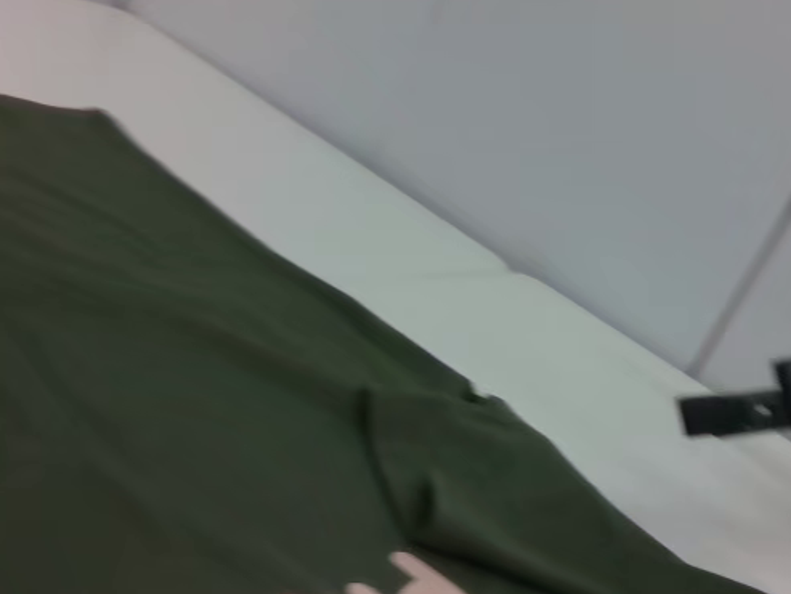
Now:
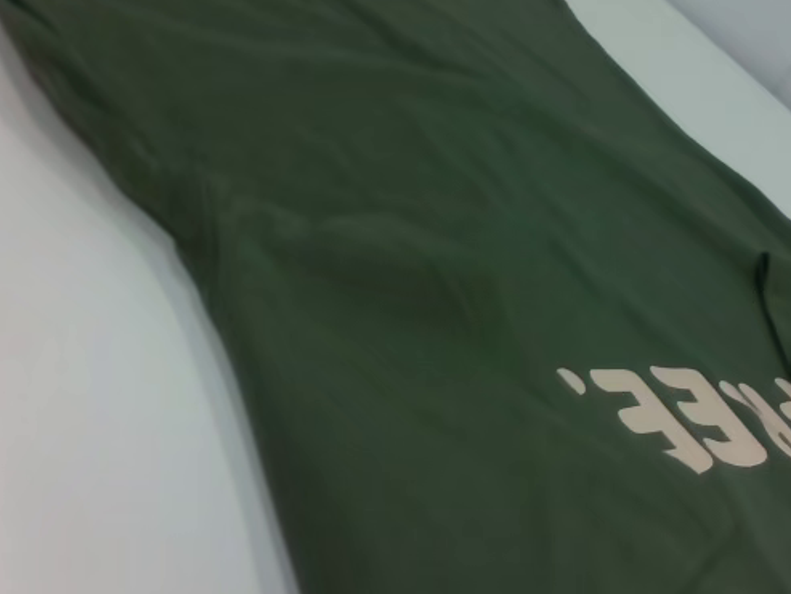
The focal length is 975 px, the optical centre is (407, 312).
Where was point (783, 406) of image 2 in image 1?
[404, 593]
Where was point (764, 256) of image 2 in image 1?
[363, 394]
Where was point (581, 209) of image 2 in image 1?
[133, 405]
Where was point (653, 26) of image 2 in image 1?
[230, 120]
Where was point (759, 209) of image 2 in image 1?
[358, 323]
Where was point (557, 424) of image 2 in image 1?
out of view
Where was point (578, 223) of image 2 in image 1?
[129, 429]
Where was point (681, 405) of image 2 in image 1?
out of view
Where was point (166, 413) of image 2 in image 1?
out of view
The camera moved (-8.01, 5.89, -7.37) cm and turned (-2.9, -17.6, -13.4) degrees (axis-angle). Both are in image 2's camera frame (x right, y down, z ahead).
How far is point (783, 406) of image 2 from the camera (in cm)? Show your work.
Match in image 1: (404, 593)
Lens distortion: small
Corrected for the turn = (404, 593) rotated by (2.9, 17.6, 13.4) degrees = (645, 577)
Shift in y = 577 - 406 = 171 px
Pixels from centre = 577 - 312 = 265 px
Depth = (focal length · move down - pixels from centre · move ahead) / shift = (975 · 5.89 - 265 · (-7.37)) / 171 = (5742.75 - (-1953.05)) / 171 = 7695.8 / 171 = 45.0 cm
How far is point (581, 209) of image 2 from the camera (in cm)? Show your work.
Match in image 1: (133, 405)
Lens distortion: small
Corrected for the turn = (133, 405) rotated by (2.9, 17.6, 13.4) degrees = (429, 324)
Shift in x = 429 - 581 = -152 px
Pixels from centre = 429 - 407 = 22 px
Depth = (focal length · move right - pixels from centre · move ahead) / shift = (975 · (-8.01) - 22 · (-7.37)) / (-152) = (-7809.75 - (-162.14)) / (-152) = -7647.61 / (-152) = 50.3 cm
